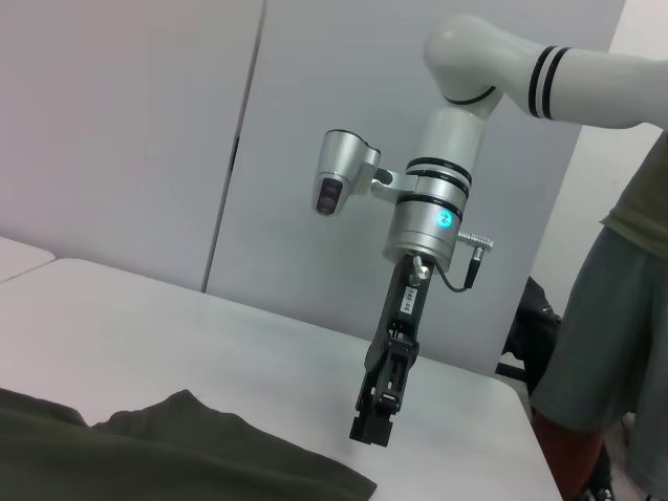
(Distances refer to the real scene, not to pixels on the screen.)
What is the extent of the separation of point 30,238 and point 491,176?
1.908 feet

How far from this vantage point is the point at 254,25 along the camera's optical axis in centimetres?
73.7

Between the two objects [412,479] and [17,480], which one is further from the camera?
[412,479]

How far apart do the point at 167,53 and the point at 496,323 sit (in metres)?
0.513

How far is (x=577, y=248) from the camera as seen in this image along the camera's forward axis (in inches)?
83.33

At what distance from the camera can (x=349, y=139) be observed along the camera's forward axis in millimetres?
525

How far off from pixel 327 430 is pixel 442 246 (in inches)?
7.65

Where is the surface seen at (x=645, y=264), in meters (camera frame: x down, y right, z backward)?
(0.018, 0.383, -0.797)

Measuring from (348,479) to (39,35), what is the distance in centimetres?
62.3

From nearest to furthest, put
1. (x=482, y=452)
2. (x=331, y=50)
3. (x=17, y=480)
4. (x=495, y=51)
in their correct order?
1. (x=17, y=480)
2. (x=495, y=51)
3. (x=482, y=452)
4. (x=331, y=50)

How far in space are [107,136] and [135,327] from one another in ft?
0.853

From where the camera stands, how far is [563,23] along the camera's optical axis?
71.2 centimetres

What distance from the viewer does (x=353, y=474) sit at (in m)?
0.485

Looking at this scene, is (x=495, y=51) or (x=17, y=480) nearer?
(x=17, y=480)

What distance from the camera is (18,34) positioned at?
0.761 metres

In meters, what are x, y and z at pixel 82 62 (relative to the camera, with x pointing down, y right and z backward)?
(-0.223, -0.298, -0.763)

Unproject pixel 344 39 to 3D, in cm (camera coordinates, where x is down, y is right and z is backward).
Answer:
(-24.1, 1.2, -73.3)

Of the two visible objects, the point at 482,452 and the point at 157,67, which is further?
the point at 157,67

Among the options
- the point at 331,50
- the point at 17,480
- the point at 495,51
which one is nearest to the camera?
the point at 17,480

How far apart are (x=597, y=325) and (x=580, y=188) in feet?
4.288

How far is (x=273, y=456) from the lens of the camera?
0.488 metres

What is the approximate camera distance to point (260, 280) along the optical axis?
811 mm

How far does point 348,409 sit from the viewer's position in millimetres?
607
